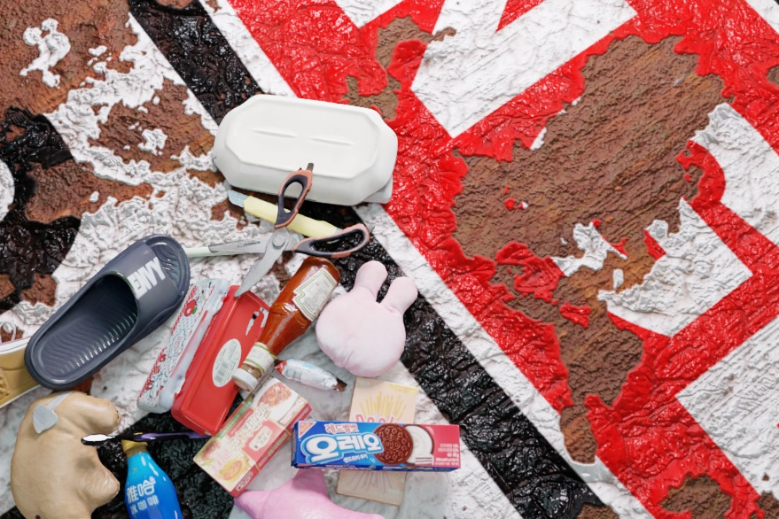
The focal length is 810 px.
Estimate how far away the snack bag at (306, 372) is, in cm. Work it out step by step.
Edges: (275, 365), (346, 386)
Physical span across the view ≈ 9.8 cm
Span in pixels = √((346 - 275)² + (386 - 365)²) = 74 px
Depth = focal length · physical span / span in pixels = 810 · 9.8 / 74 = 107.3 cm
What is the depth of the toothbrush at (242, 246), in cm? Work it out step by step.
Edges: (184, 251), (299, 239)
Physical span across the view ≈ 16.2 cm
Span in pixels = √((299 - 184)² + (251 - 239)²) = 116 px
Depth = focal length · physical span / span in pixels = 810 · 16.2 / 116 = 113.1 cm
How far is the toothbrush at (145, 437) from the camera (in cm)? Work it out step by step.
Edges: (81, 440), (204, 434)
Physical span across the view ≈ 15.7 cm
Span in pixels = √((204 - 81)² + (440 - 434)²) = 123 px
Depth = focal length · physical span / span in pixels = 810 · 15.7 / 123 = 103.4 cm
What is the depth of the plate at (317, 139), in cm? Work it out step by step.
Edges: (216, 136), (395, 162)
Physical span across the view ≈ 25.8 cm
Span in pixels = √((395 - 216)² + (162 - 136)²) = 181 px
Depth = focal length · physical span / span in pixels = 810 · 25.8 / 181 = 115.5 cm
